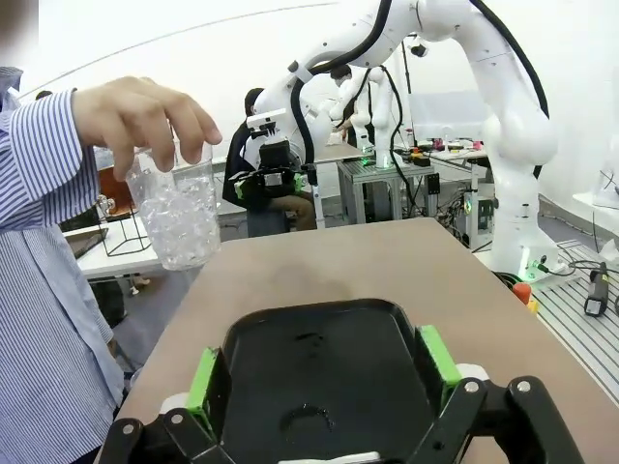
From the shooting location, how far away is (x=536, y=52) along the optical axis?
8.377 ft

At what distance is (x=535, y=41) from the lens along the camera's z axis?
2.489 m

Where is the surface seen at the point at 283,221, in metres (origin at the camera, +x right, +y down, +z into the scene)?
(-0.232, -0.202, 2.374)

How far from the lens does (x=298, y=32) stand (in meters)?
3.543

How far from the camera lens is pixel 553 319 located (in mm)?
610

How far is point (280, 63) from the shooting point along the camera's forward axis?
12.040ft

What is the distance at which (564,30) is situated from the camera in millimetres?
2040

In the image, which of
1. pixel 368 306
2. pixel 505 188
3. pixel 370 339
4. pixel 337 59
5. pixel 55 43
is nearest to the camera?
pixel 370 339

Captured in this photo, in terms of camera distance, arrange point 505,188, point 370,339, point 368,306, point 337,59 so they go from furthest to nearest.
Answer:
point 505,188 → point 337,59 → point 368,306 → point 370,339

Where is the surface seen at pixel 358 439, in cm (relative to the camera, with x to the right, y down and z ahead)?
(4.2, 19.3, 32.2)

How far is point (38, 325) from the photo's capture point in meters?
0.379

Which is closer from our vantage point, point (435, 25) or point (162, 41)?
point (435, 25)

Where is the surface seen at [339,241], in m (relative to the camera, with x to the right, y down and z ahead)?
(0.053, -0.024, 0.830)

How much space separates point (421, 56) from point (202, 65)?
8.014ft

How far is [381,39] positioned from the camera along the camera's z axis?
58.6 cm

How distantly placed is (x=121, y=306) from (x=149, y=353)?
1.840 feet

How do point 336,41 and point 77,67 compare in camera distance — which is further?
point 77,67

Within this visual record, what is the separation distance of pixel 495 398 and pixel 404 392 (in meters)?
0.300

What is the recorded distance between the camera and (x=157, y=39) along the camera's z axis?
321.9 cm

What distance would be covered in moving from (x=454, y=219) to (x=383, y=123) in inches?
42.20

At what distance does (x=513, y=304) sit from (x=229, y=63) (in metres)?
4.028

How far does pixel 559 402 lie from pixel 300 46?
423.1cm

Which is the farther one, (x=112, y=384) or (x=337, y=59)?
(x=337, y=59)
